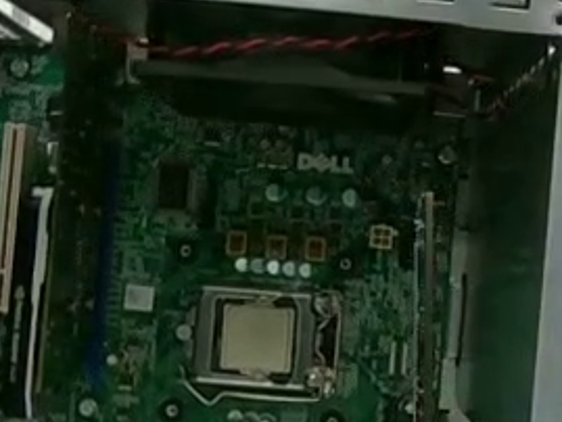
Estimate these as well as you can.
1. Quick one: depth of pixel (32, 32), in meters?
It's roughly 0.379m from the lens.
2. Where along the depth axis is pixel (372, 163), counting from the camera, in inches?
I'd say 15.4in.
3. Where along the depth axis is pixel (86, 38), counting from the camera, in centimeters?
34.7cm or so.
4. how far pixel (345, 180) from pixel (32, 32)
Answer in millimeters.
Straight line: 154mm.
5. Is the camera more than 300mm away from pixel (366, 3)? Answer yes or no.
no
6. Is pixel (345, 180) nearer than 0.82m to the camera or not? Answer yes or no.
yes
